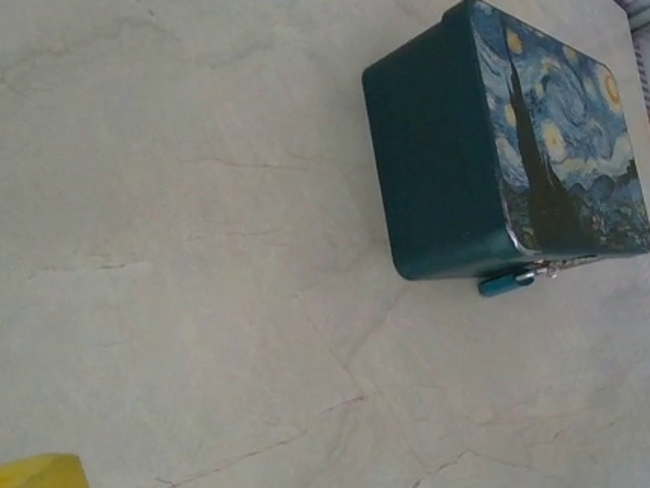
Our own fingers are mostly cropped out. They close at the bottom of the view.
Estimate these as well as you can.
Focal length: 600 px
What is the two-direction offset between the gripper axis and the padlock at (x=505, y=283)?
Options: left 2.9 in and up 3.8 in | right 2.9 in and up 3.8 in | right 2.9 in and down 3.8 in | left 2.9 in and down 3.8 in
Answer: right 2.9 in and down 3.8 in
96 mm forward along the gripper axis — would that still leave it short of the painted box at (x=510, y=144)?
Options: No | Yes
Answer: Yes
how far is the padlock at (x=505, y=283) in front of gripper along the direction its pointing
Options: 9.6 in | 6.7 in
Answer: 9.6 in
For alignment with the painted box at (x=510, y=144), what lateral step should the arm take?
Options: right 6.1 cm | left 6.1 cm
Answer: right 6.1 cm
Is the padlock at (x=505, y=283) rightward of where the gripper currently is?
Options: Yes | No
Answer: Yes
